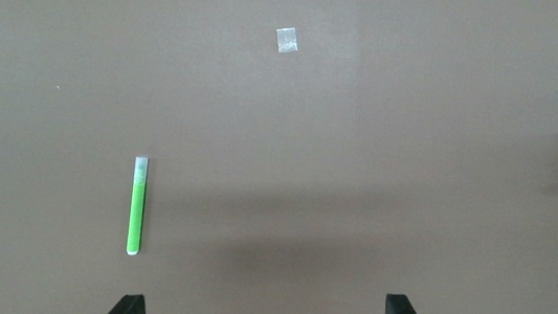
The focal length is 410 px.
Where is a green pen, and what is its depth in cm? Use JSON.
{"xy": [137, 207], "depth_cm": 53.4}
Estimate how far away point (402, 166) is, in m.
0.538
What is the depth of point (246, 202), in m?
0.542
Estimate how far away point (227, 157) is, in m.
0.535
